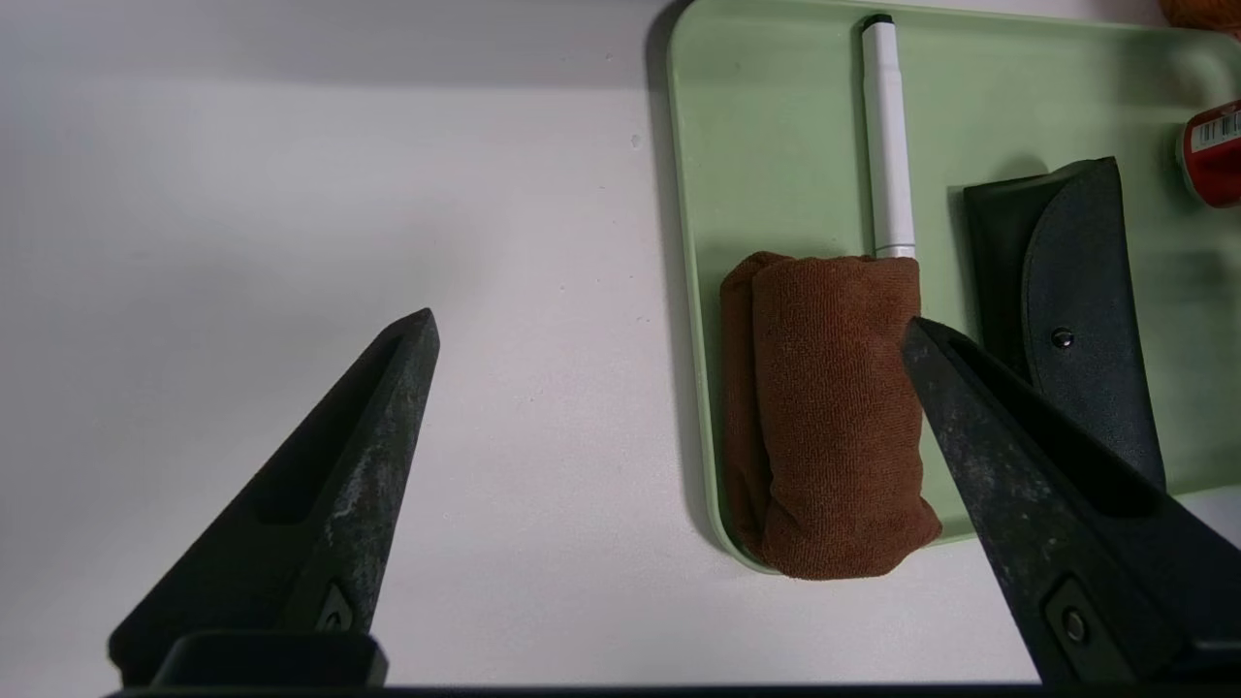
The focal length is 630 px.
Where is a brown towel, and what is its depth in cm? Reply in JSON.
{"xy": [834, 517], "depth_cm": 23.4}
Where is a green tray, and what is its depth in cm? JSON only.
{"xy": [1035, 93], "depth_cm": 34.6}
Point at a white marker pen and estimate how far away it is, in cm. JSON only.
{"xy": [880, 64], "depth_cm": 30.4}
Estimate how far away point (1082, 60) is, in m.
0.356
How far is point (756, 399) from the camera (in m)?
0.264
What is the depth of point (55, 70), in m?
0.228
